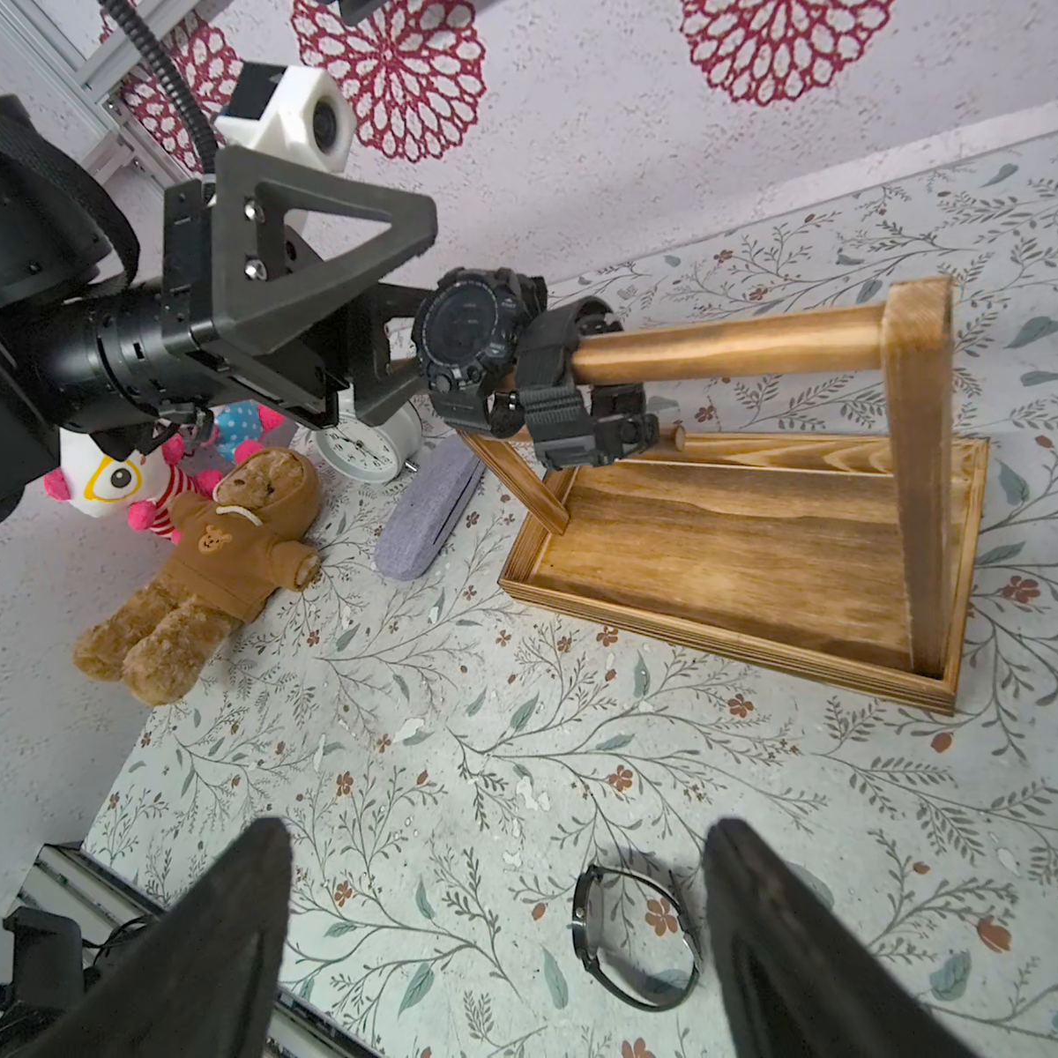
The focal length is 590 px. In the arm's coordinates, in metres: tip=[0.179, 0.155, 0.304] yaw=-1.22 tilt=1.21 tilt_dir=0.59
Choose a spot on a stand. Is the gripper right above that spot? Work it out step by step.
Stand: pixel (748, 559)
Spot straight below the gripper: (814, 974)
Offset right in the picture ≈ 0.024 m (measured in the arm's xy plane; from this camera angle, the point appears left of the landing spot)
Offset up in the picture ≈ 0.219 m
Picture right, in the arm's axes = (cos(yaw), sin(yaw)) = (cos(-1.22), sin(-1.22)) = (0.344, -0.939)
Picture up, in the arm's axes = (-sin(yaw), cos(yaw)) = (0.939, 0.344)
Move = offset right × picture right + offset up × picture up = 0.024 × (0.344, -0.939) + 0.219 × (0.939, 0.344) = (0.214, 0.053) m
New position = tip + move = (0.179, 0.155) + (0.214, 0.053) = (0.393, 0.208) m
Length of the move = √(0.214² + 0.053²) = 0.220 m
Lined up (within 0.02 m)? 0.220 ≥ 0.02, so no
